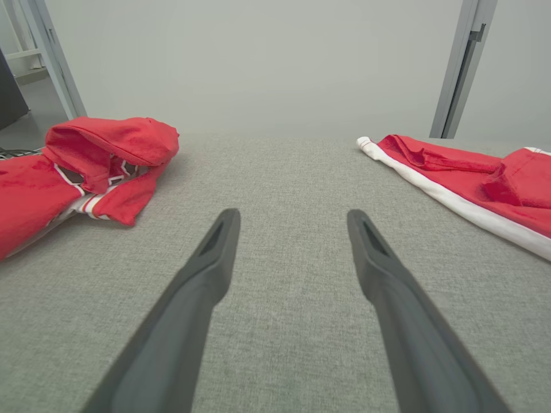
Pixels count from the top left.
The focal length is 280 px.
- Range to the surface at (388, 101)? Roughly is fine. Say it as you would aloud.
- Twenty-six inches
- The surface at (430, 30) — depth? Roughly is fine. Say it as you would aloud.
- Twenty-two inches
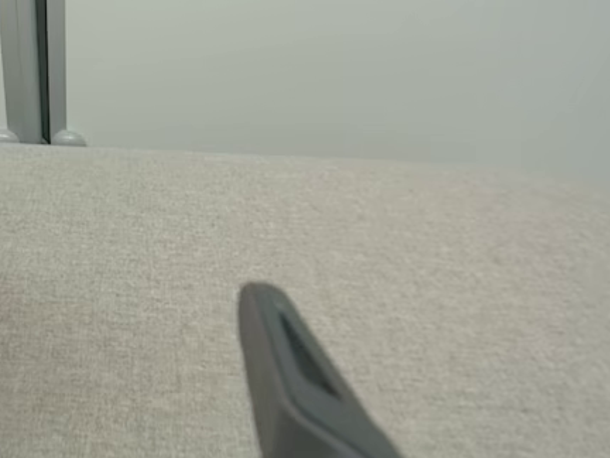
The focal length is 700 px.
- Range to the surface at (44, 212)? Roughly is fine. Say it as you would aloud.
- Thirteen inches
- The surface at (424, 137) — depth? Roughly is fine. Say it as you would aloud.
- Thirty inches
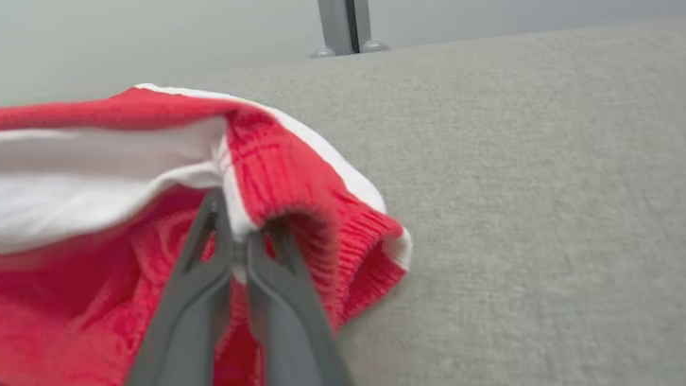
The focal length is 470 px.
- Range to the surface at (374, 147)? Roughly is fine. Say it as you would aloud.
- Ten inches
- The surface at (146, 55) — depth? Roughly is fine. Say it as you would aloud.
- Twenty-seven inches
